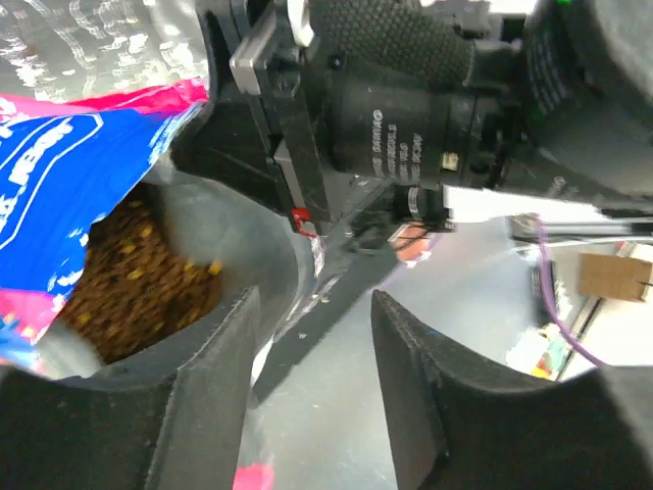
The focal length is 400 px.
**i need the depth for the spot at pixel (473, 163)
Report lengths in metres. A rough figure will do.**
Looks like 0.13 metres.

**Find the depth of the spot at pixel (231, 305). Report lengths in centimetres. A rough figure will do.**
13 centimetres or so.

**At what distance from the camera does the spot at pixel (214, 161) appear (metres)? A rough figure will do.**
The depth is 0.19 metres.

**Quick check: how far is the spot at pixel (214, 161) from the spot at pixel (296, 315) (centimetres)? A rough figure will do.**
Best guess: 39 centimetres.

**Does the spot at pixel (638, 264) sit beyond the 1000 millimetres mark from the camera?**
Yes

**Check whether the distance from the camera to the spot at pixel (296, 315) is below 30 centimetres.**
No

